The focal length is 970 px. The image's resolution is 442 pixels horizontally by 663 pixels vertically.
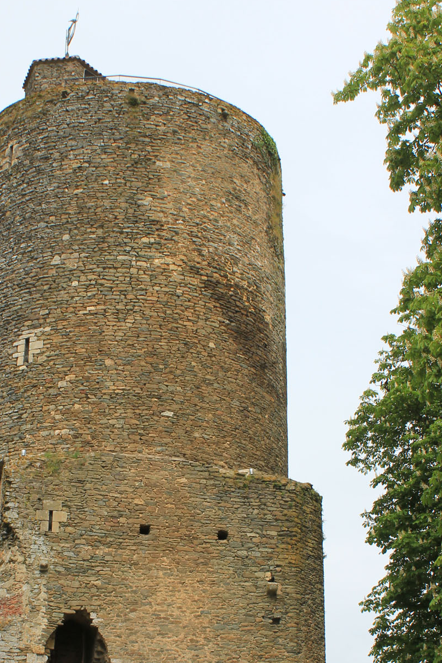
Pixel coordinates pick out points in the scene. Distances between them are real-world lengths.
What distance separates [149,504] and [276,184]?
8240 millimetres

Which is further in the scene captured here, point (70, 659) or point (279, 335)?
point (279, 335)

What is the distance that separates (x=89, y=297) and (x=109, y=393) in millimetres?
1781

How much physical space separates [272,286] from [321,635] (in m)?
6.83

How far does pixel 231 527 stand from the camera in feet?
50.6

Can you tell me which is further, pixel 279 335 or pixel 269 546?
pixel 279 335

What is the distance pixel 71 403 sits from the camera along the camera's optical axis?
15915mm

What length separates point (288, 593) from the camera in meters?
15.3

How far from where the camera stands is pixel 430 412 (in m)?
17.2

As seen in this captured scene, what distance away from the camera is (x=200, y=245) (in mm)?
17704

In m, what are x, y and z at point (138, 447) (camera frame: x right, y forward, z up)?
(-1.35, 15.69, -1.90)

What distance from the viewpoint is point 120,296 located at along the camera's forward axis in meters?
16.7

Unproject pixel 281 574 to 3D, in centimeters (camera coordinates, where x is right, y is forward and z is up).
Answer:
(99, 1540, -393)

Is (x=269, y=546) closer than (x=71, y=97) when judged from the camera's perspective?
Yes

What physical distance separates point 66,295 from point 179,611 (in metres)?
5.74

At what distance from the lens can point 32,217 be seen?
17666mm

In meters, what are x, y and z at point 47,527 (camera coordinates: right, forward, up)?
(-2.68, 14.57, -3.00)

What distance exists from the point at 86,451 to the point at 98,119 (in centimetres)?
648

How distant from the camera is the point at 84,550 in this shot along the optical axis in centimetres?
1454

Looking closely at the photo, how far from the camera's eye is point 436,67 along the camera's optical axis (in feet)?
47.0

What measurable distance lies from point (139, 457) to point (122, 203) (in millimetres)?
4755
